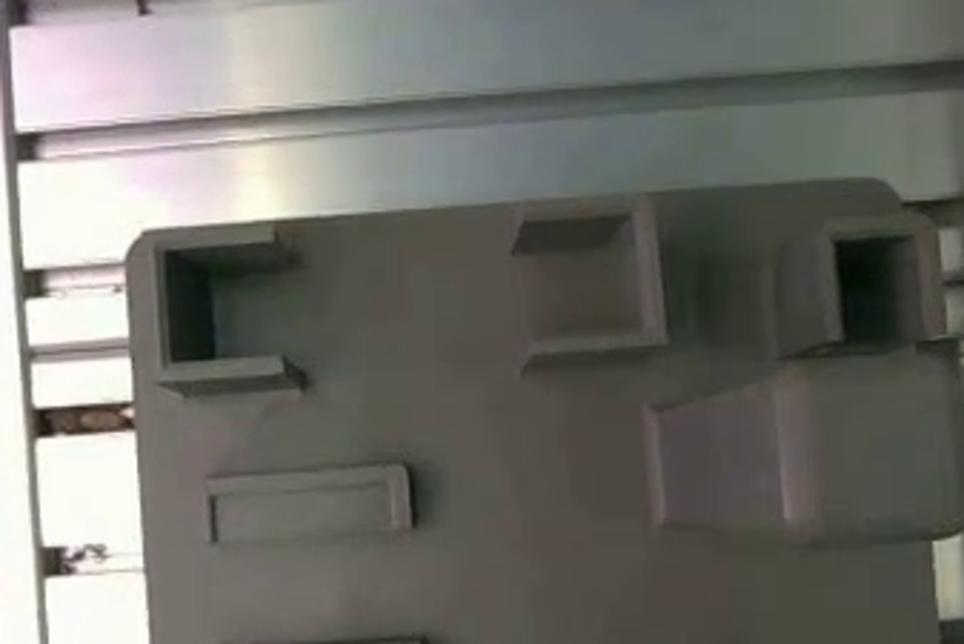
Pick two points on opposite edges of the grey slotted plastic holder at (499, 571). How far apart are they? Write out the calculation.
Real span ≈ 21.8 cm
Edge pixels: (150, 608), (932, 564)
Span in the image = √((932 - 150)² + (608 - 564)²) = 783 px
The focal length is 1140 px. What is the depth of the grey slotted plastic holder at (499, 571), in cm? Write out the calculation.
Depth = focal length · real span / span in the image = 1140 · 21.8 / 783 = 31.7 cm
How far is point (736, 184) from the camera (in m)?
0.322
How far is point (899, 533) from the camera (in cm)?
17.6
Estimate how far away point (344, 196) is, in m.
0.323
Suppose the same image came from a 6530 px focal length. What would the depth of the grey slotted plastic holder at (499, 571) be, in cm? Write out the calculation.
Depth = focal length · real span / span in the image = 6530 · 21.8 / 783 = 181.8 cm
